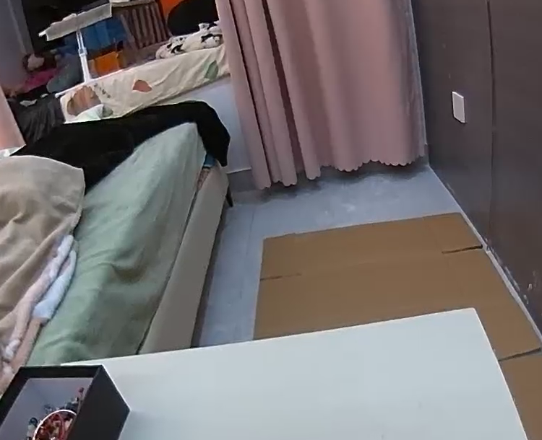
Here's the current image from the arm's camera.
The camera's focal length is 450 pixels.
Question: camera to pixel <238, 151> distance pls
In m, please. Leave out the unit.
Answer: 1.794

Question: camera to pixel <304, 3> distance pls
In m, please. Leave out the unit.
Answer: 1.498

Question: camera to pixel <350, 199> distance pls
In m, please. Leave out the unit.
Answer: 1.668

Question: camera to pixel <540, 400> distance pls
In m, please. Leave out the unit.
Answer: 0.719

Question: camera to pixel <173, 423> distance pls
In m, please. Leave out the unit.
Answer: 0.341

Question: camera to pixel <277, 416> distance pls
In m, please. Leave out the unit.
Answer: 0.325

